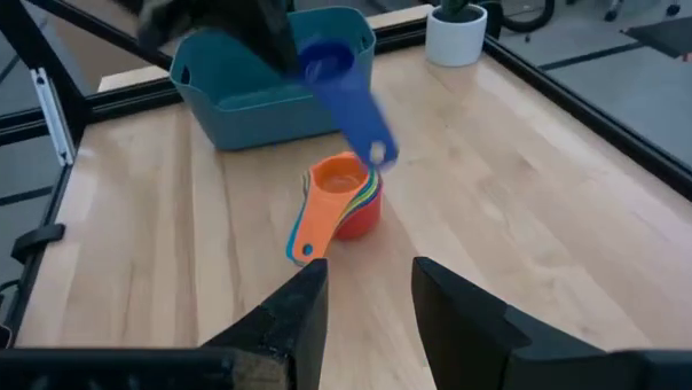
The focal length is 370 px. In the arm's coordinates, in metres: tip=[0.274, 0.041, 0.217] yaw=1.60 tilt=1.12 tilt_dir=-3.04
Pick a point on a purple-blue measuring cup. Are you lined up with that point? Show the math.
Purple-blue measuring cup: pixel (332, 76)
Spot straight below the gripper: below the picture
Offset right in the picture ≈ -0.016 m
Offset up in the picture ≈ 0.202 m
Picture right, in the arm's axes = (cos(yaw), sin(yaw)) = (cos(1.60), sin(1.60)) = (-0.029, 1.000)
Picture up, in the arm's axes = (-sin(yaw), cos(yaw)) = (-1.000, -0.029)
Move = offset right · picture right + offset up · picture up = -0.016 · (-0.029, 1.000) + 0.202 · (-1.000, -0.029) = (-0.202, -0.022) m
Target = tip + move = (0.274, 0.041) + (-0.202, -0.022) = (0.072, 0.019) m
Length of the move = √((-0.202)² + (-0.022)²) = 0.203 m
Lined up (within 0.02 m)? 0.203 ≥ 0.02, so no
